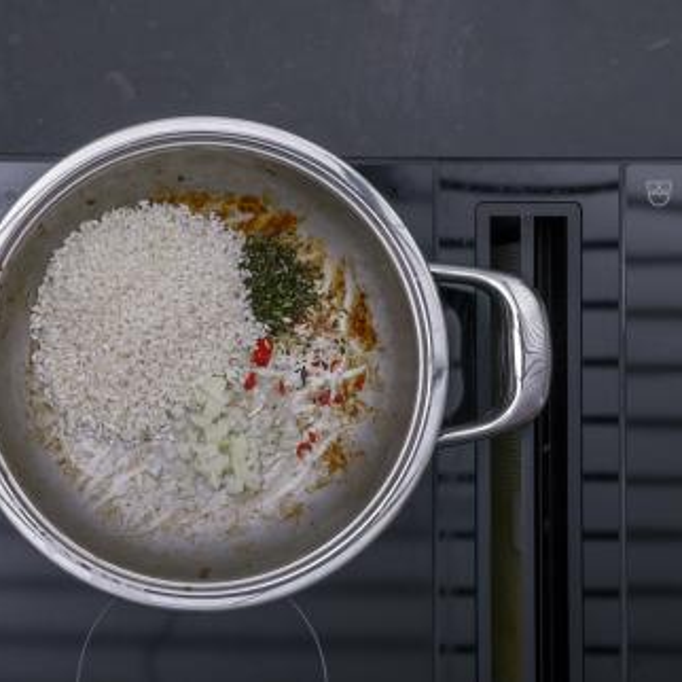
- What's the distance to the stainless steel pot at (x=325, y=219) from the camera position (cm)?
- 68.7 centimetres
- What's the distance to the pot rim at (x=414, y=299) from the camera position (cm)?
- 62.9 centimetres
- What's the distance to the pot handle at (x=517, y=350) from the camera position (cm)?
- 62.8 centimetres
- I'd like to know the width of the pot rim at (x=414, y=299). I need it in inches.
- 10.0 inches
